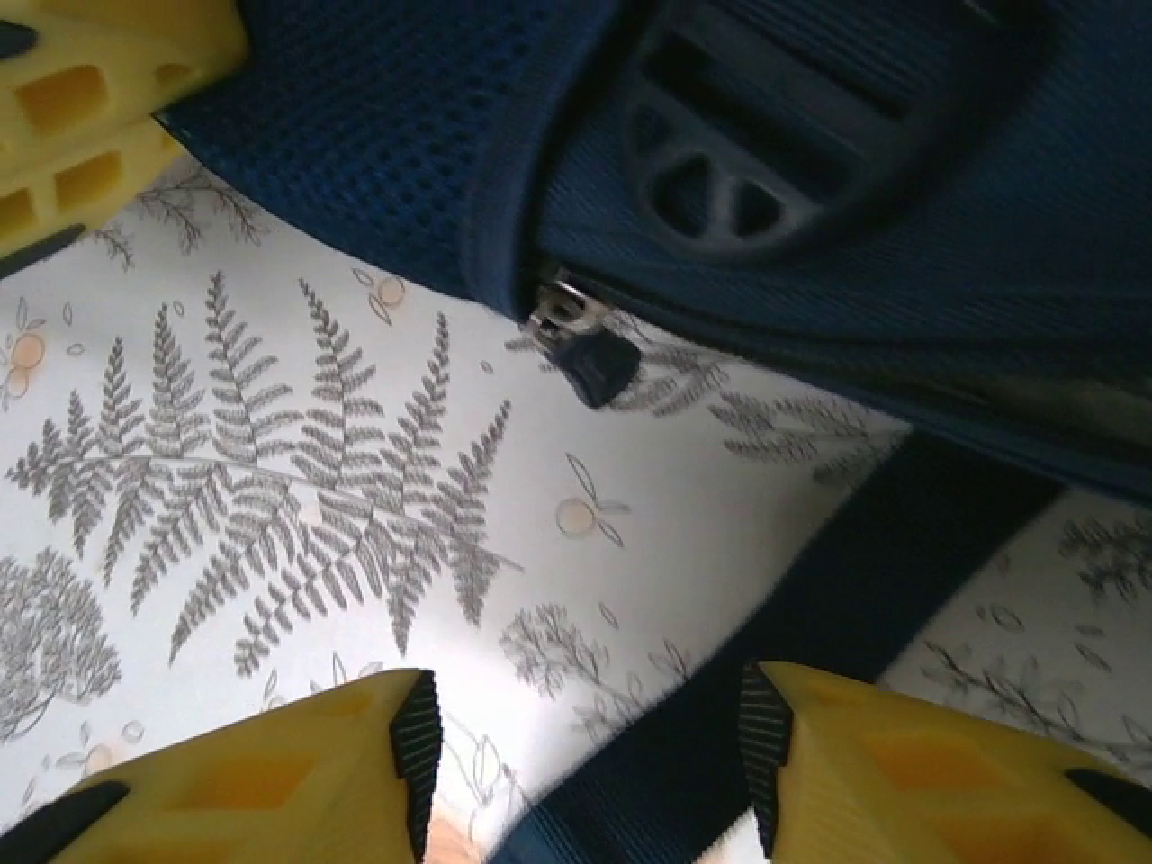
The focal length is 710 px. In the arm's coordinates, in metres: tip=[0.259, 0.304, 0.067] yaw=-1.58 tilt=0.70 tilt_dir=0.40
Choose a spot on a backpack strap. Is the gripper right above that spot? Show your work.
Backpack strap: at (657, 796)
Where the gripper would land: (668, 653)
Error right in the image ≈ -0.002 m
Error up in the image ≈ -0.026 m
Image right, in the arm's axes = (cos(yaw), sin(yaw)) = (cos(-1.58), sin(-1.58)) = (-0.009, -1.000)
Image up, in the arm's axes = (-sin(yaw), cos(yaw)) = (1.000, -0.009)
Move = error right × image right + error up × image up = -0.002 × (-0.009, -1.000) + (-0.026) × (1.000, -0.009) = (-0.026, 0.002) m
Target = tip + move = (0.259, 0.304) + (-0.026, 0.002) = (0.233, 0.306) m
Length of the move = √((-0.026)² + 0.002²) = 0.026 m
Lined up (within 0.02 m)? 0.026 ≥ 0.02, so no
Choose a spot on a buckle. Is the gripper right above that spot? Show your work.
Buckle: at (762, 153)
Where the gripper would land: (668, 653)
Error right in the image ≈ 0.028 m
Error up in the image ≈ 0.057 m
Image right, in the arm's axes = (cos(yaw), sin(yaw)) = (cos(-1.58), sin(-1.58)) = (-0.009, -1.000)
Image up, in the arm's axes = (-sin(yaw), cos(yaw)) = (1.000, -0.009)
Move = error right × image right + error up × image up = 0.028 × (-0.009, -1.000) + 0.057 × (1.000, -0.009) = (0.057, -0.029) m
Target = tip + move = (0.259, 0.304) + (0.057, -0.029) = (0.316, 0.275) m
Length of the move = √(0.057² + (-0.029)²) = 0.064 m
Lined up (within 0.02 m)? 0.064 ≥ 0.02, so no
